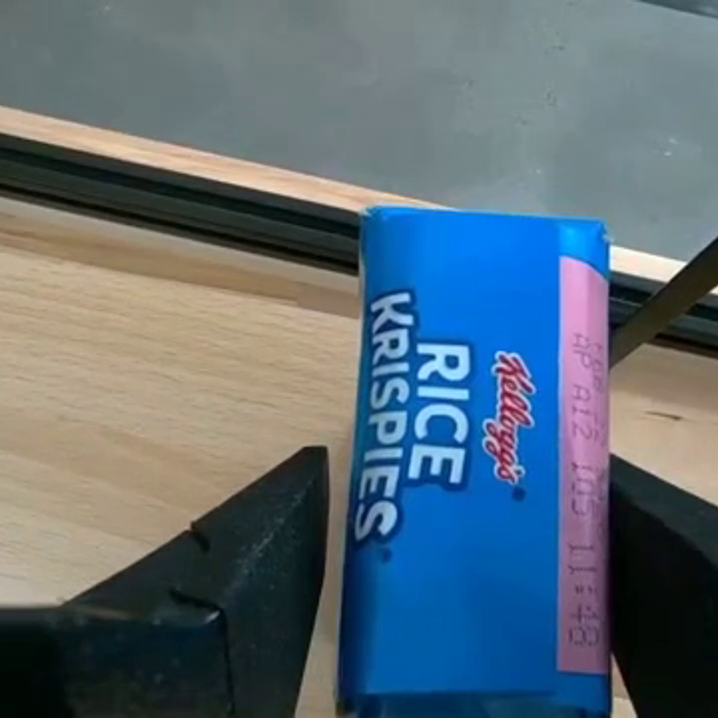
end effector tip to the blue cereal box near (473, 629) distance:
0.034 m.
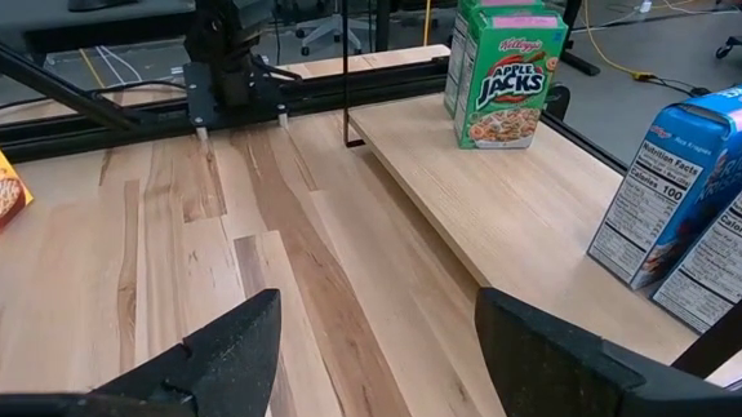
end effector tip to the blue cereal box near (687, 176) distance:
0.231 m.
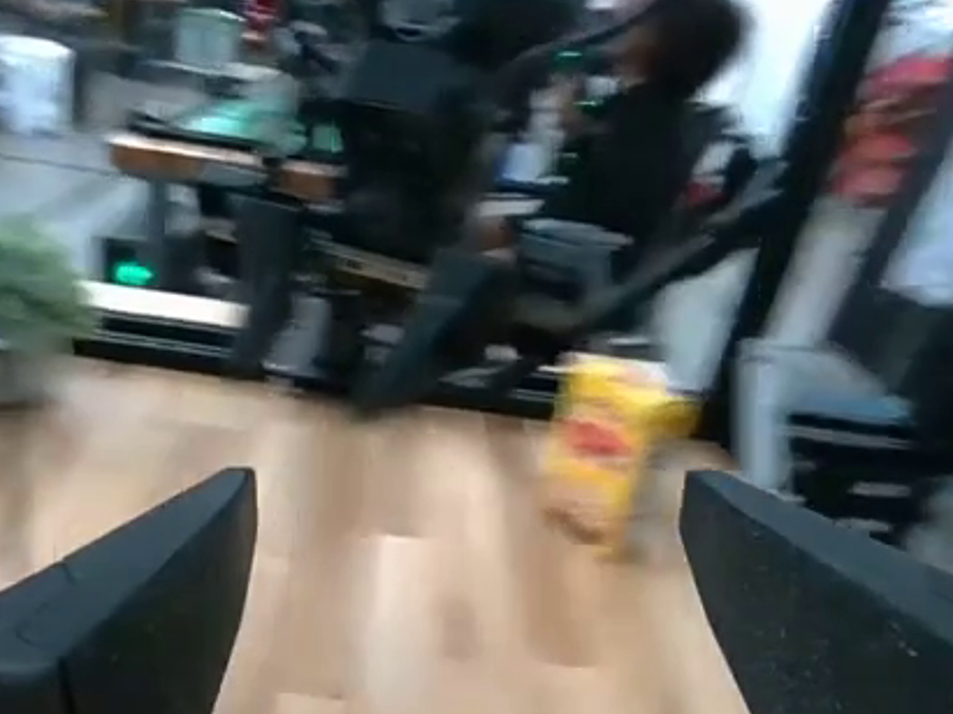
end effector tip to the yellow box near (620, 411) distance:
0.424 m.
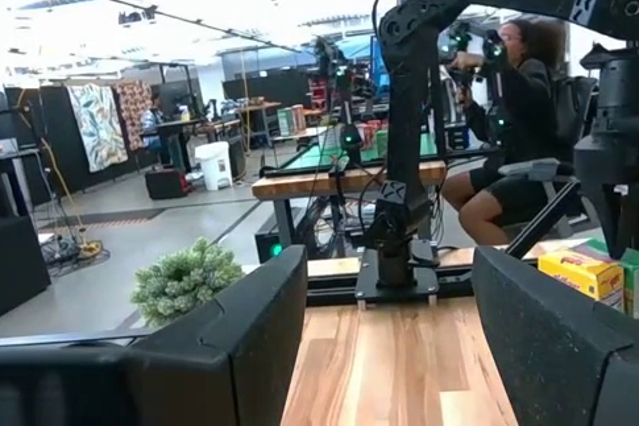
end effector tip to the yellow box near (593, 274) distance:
0.390 m.
